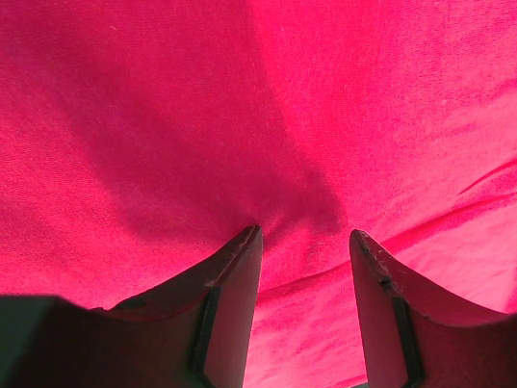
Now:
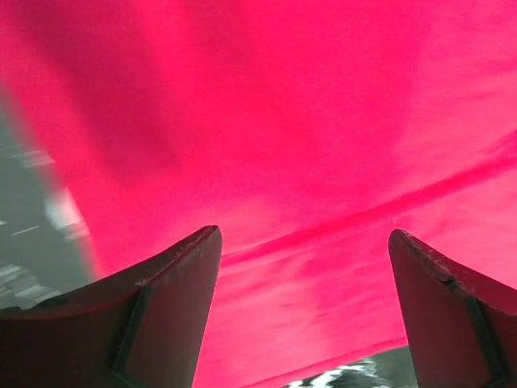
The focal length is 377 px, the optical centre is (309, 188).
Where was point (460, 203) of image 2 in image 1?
[435, 246]
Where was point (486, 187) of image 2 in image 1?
[465, 226]
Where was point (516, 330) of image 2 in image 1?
on the gripper
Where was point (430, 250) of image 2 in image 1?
on the gripper
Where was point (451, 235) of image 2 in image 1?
hidden
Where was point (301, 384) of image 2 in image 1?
out of view
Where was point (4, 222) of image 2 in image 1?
out of view
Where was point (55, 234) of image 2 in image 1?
out of view
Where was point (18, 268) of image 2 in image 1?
out of view
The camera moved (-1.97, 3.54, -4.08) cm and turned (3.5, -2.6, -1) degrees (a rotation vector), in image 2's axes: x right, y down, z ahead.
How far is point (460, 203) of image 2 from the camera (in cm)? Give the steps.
In image 1: (435, 246)
Lens distortion: small
Without the rotation = (435, 246) rotated by (-3.5, 2.6, 1) degrees = (455, 273)
Parallax in y = 273 − 203 = 70 px
Pixels from centre = 273 − 188 = 85 px
Depth = (focal length × move down − pixels from centre × move ahead) / parallax = (377 × 3.54 − 85 × (-4.08)) / 70 = (1334.58 − (-346.8)) / 70 = 1681.38 / 70 = 24.0 cm
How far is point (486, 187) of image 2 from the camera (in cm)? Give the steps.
In image 1: (465, 226)
Lens distortion: small
Without the rotation = (465, 226) rotated by (-3.5, 2.6, 1) degrees = (486, 253)
Parallax in y = 253 − 187 = 66 px
Pixels from centre = 253 − 188 = 65 px
Depth = (focal length × move down − pixels from centre × move ahead) / parallax = (377 × 3.54 − 65 × (-4.08)) / 66 = (1334.58 − (-265.2)) / 66 = 1599.78 / 66 = 24.2 cm
